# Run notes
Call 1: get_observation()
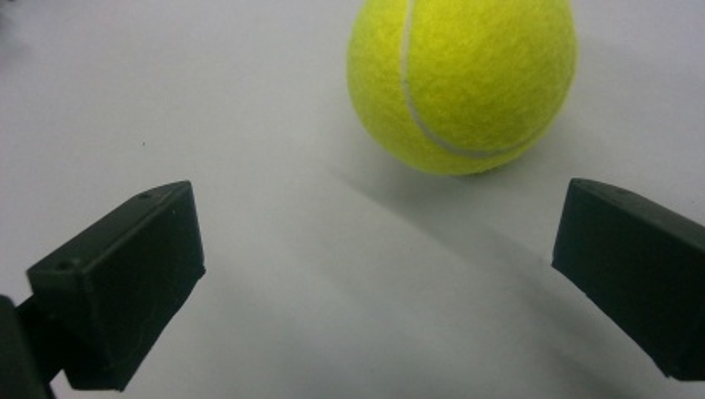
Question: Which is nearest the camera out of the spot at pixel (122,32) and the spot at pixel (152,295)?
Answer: spot at pixel (152,295)

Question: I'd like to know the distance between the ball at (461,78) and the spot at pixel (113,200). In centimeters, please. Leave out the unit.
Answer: 17.0

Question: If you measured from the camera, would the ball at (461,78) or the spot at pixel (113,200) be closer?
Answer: ball at (461,78)

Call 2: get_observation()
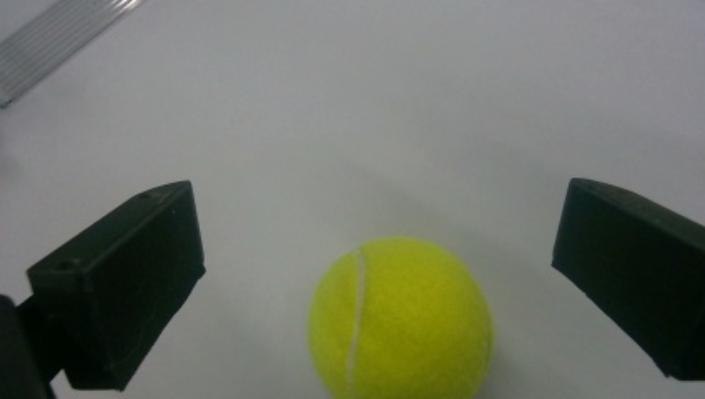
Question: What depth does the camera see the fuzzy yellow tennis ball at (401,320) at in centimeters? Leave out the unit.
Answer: 10.6

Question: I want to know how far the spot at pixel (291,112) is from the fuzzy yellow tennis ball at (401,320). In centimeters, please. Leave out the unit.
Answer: 16.9

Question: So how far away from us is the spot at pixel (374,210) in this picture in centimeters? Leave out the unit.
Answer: 19.3

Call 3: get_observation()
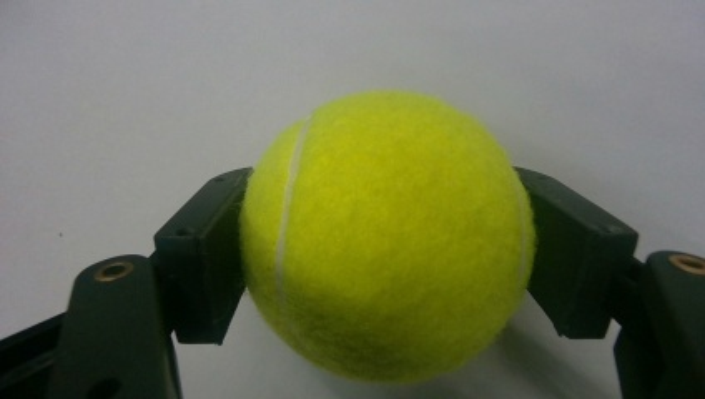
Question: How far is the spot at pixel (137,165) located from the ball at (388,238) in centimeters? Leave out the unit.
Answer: 14.6

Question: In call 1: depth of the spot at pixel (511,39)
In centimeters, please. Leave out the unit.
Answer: 8.0

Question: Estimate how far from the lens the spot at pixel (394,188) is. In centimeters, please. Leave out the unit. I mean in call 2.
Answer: 19.6

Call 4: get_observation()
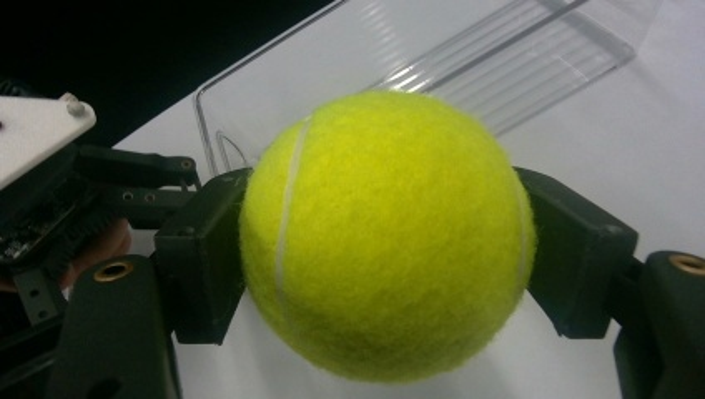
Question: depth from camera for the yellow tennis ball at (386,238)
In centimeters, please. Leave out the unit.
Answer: 6.5

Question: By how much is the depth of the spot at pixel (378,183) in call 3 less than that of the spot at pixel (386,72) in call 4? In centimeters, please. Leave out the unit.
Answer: 21.6

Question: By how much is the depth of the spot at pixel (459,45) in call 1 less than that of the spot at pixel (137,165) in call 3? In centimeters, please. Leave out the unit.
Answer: 8.4

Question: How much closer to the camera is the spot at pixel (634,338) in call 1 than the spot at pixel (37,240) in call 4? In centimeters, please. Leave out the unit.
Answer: 9.0

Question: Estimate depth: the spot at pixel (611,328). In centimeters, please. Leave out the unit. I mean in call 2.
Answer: 14.7

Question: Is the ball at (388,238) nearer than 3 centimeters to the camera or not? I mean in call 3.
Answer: no

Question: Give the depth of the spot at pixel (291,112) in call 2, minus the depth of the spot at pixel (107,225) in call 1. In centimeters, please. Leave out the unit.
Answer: 16.9

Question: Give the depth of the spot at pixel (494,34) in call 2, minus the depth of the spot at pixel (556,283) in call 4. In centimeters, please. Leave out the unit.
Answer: 15.1

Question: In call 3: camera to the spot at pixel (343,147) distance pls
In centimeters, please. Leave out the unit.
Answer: 7.1

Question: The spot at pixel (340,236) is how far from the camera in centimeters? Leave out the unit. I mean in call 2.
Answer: 19.0

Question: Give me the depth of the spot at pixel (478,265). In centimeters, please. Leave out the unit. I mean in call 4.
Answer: 6.9

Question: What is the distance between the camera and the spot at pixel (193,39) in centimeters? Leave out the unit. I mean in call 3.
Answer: 19.0

